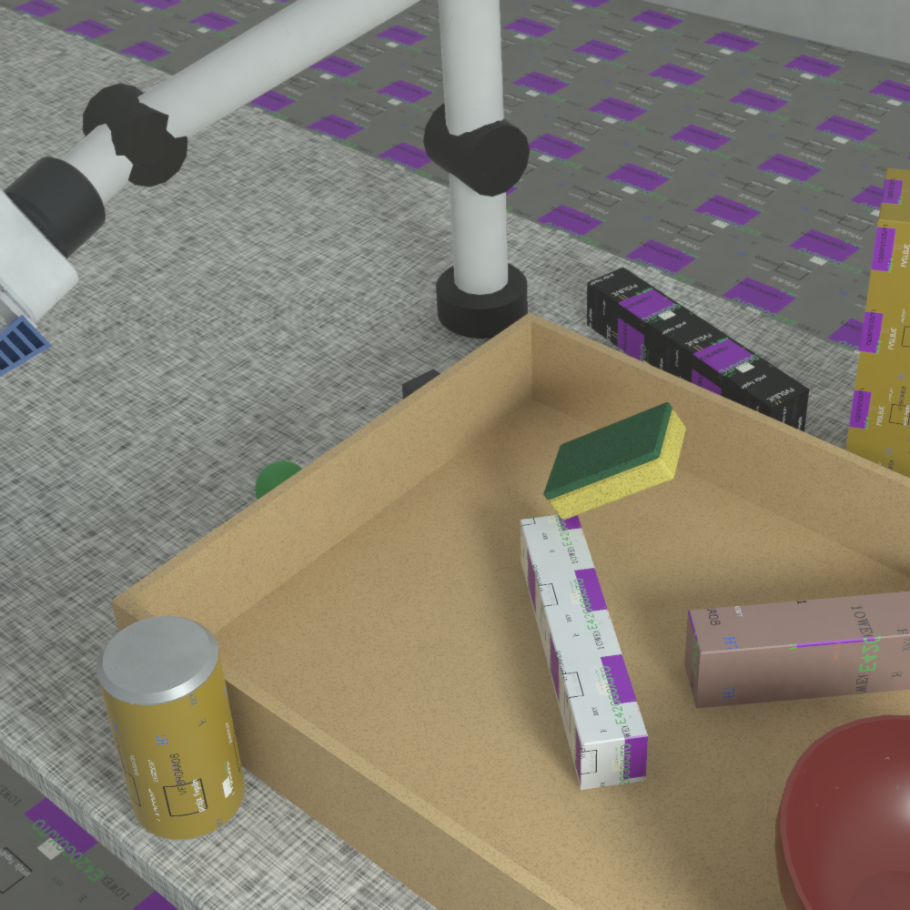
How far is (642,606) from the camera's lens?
1.033 m

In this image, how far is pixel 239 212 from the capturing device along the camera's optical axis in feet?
4.826

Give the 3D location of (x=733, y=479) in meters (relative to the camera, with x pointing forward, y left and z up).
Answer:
(1.110, -0.196, -0.017)

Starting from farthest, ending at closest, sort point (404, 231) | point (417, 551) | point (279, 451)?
point (404, 231), point (279, 451), point (417, 551)

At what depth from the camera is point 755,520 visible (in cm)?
109.4

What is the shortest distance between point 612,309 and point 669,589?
0.966 ft

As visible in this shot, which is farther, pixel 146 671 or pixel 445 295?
pixel 445 295

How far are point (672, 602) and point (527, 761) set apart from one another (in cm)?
16.4

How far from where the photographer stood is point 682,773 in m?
0.922

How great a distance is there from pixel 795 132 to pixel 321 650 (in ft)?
7.780

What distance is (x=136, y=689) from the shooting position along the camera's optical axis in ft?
2.726

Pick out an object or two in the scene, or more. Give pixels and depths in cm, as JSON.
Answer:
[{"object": "can", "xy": [172, 726], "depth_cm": 84.1}]

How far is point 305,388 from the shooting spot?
1.246 metres

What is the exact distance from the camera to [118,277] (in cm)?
139.0

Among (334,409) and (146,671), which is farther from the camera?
(334,409)

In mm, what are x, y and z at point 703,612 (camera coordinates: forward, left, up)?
(957, -151, -96)

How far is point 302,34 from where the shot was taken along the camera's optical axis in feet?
3.682

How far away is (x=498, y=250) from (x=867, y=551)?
38.9cm
